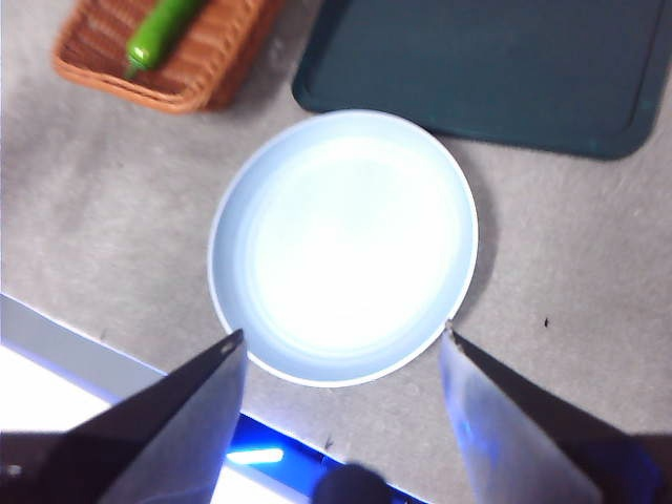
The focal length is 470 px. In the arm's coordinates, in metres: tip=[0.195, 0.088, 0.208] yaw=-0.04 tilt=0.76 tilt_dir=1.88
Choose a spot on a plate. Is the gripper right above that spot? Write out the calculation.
Plate: pixel (343, 235)
Where the gripper would land: (438, 395)
Gap right in the picture ≈ -0.065 m
Gap up in the picture ≈ 0.115 m
Picture right, in the arm's axes = (cos(yaw), sin(yaw)) = (cos(-0.04), sin(-0.04)) = (0.999, -0.040)
Picture up, in the arm's axes = (-sin(yaw), cos(yaw)) = (0.040, 0.999)
Move = gap right × picture right + gap up × picture up = -0.065 × (0.999, -0.040) + 0.115 × (0.040, 0.999) = (-0.060, 0.117) m
Goal = tip + move = (0.195, 0.088) + (-0.060, 0.117) = (0.135, 0.205) m
Distance to move = √((-0.060)² + 0.117²) = 0.131 m
Lined up (within 0.02 m)? 0.131 ≥ 0.02, so no
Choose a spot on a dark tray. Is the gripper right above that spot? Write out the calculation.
Dark tray: pixel (563, 76)
Where the gripper would land: (438, 395)
Gap right in the picture ≈ 0.098 m
Gap up in the picture ≈ 0.211 m
Picture right, in the arm's axes = (cos(yaw), sin(yaw)) = (cos(-0.04), sin(-0.04)) = (0.999, -0.040)
Picture up, in the arm's axes = (-sin(yaw), cos(yaw)) = (0.040, 0.999)
Move = gap right × picture right + gap up × picture up = 0.098 × (0.999, -0.040) + 0.211 × (0.040, 0.999) = (0.106, 0.207) m
Goal = tip + move = (0.195, 0.088) + (0.106, 0.207) = (0.301, 0.295) m
Distance to move = √(0.106² + 0.207²) = 0.233 m
Lined up (within 0.02 m)? 0.233 ≥ 0.02, so no
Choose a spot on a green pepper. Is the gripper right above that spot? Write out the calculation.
Green pepper: pixel (152, 41)
Where the gripper would land: (438, 395)
Gap right in the picture ≈ -0.240 m
Gap up in the picture ≈ 0.309 m
Picture right, in the arm's axes = (cos(yaw), sin(yaw)) = (cos(-0.04), sin(-0.04)) = (0.999, -0.040)
Picture up, in the arm's axes = (-sin(yaw), cos(yaw)) = (0.040, 0.999)
Move = gap right × picture right + gap up × picture up = -0.240 × (0.999, -0.040) + 0.309 × (0.040, 0.999) = (-0.227, 0.318) m
Goal = tip + move = (0.195, 0.088) + (-0.227, 0.318) = (-0.032, 0.406) m
Distance to move = √((-0.227)² + 0.318²) = 0.391 m
Lined up (within 0.02 m)? 0.391 ≥ 0.02, so no
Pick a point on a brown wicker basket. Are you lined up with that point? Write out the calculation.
Brown wicker basket: pixel (202, 74)
Where the gripper would land: (438, 395)
Gap right in the picture ≈ -0.157 m
Gap up in the picture ≈ 0.230 m
Picture right, in the arm's axes = (cos(yaw), sin(yaw)) = (cos(-0.04), sin(-0.04)) = (0.999, -0.040)
Picture up, in the arm's axes = (-sin(yaw), cos(yaw)) = (0.040, 0.999)
Move = gap right × picture right + gap up × picture up = -0.157 × (0.999, -0.040) + 0.230 × (0.040, 0.999) = (-0.148, 0.236) m
Goal = tip + move = (0.195, 0.088) + (-0.148, 0.236) = (0.047, 0.324) m
Distance to move = √((-0.148)² + 0.236²) = 0.279 m
Lined up (within 0.02 m)? 0.279 ≥ 0.02, so no
